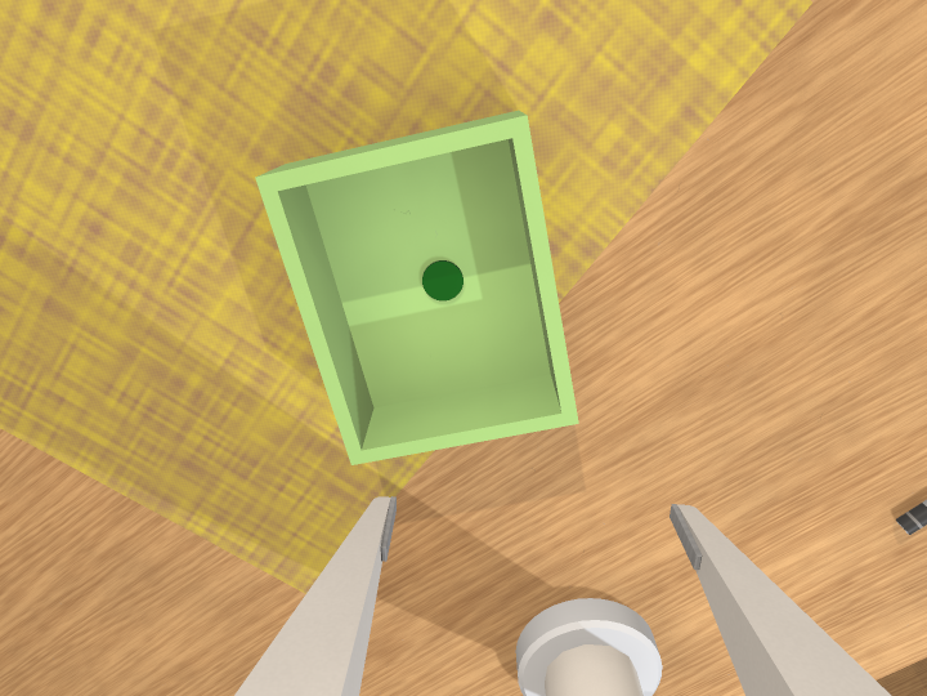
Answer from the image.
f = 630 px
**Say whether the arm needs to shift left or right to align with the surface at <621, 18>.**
right

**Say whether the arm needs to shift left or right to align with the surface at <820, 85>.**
right

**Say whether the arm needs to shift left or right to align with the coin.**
left

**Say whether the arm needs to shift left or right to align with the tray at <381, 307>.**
left

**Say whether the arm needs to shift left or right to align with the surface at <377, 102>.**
left

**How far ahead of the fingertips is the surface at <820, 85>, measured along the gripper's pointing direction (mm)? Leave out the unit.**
174

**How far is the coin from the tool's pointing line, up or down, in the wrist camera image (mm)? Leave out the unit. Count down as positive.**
-11

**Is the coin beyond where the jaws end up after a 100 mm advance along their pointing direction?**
Yep.

